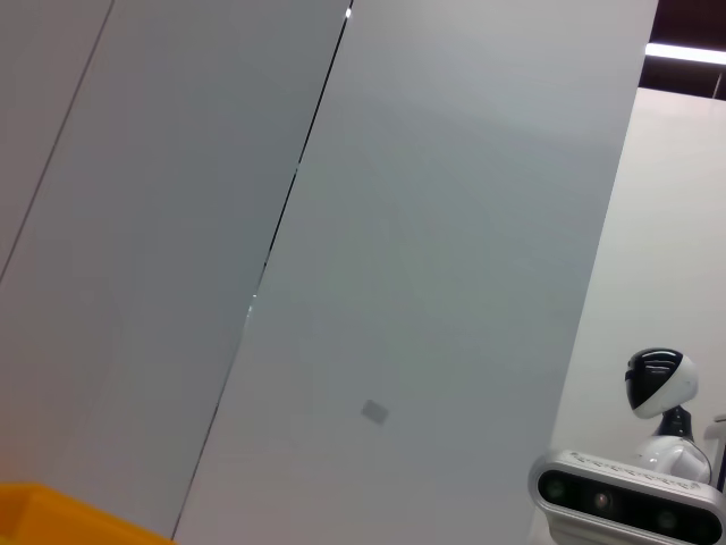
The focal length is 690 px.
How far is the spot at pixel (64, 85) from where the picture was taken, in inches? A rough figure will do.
Approx. 21 in

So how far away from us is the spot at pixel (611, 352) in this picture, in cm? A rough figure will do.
Approx. 278 cm

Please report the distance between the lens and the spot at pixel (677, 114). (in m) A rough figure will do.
Approx. 3.03 m

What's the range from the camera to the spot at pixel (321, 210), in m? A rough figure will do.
Approx. 0.91 m

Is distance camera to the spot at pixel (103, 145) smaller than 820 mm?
Yes

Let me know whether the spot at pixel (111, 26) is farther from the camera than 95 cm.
No

